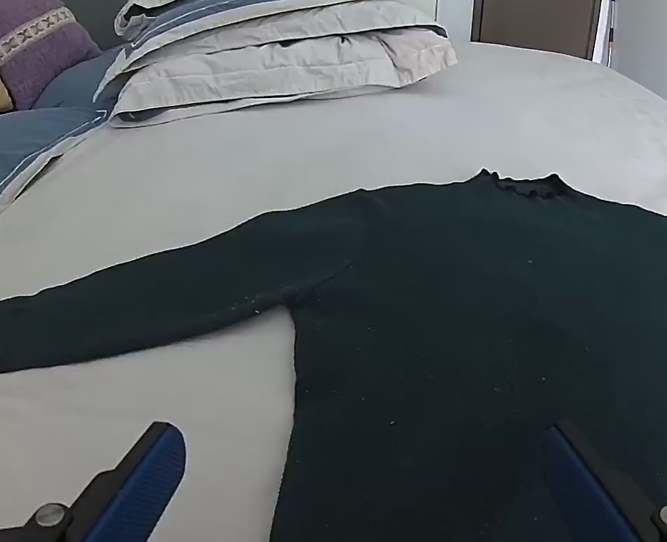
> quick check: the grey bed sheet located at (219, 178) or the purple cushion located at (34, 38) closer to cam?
The nearer one is the grey bed sheet.
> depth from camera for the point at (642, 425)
It's about 21.7 cm away.
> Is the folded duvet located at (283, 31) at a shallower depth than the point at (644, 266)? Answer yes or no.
no
